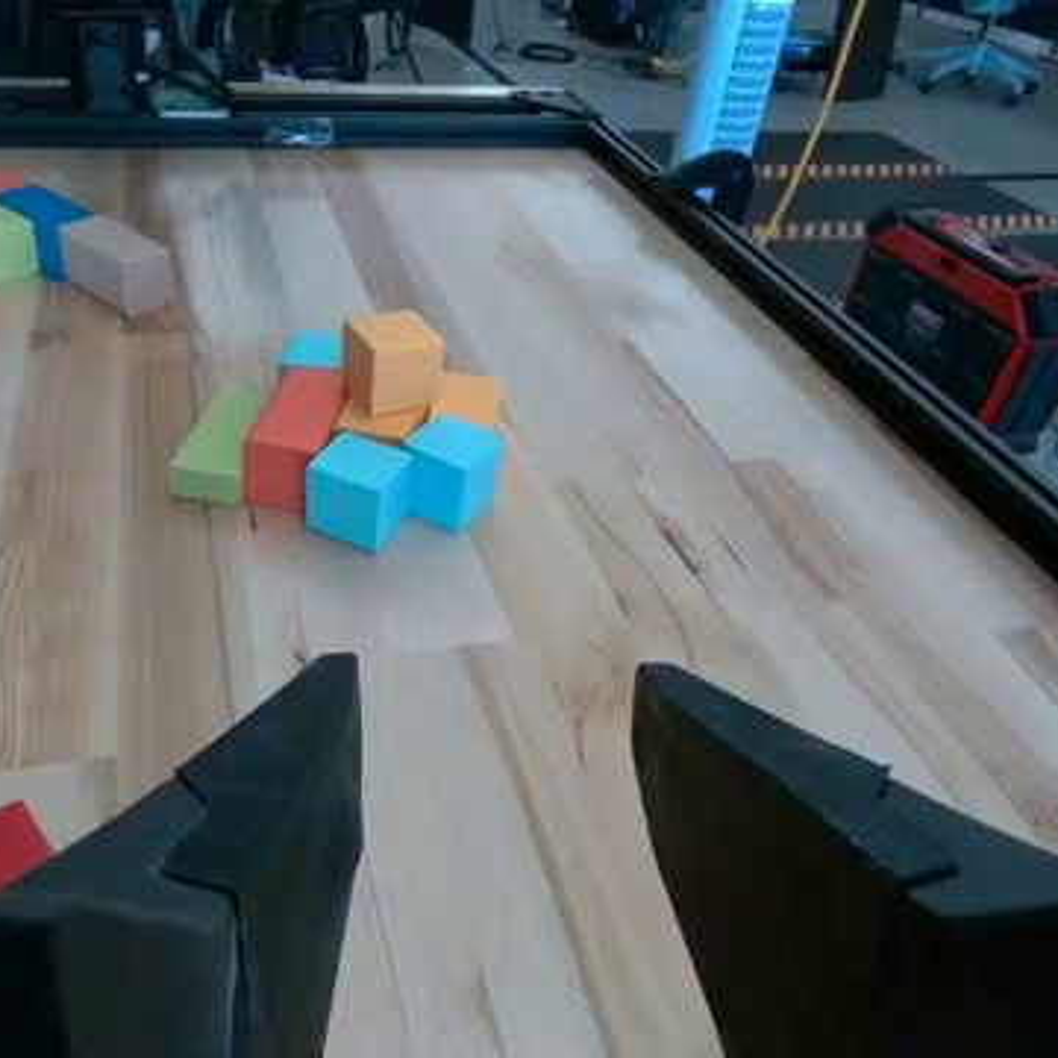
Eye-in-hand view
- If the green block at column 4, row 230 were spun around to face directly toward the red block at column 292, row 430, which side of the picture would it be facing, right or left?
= right
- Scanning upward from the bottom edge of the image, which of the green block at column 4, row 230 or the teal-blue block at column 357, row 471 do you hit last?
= the green block
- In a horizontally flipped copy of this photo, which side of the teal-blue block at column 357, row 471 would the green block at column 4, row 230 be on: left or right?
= right
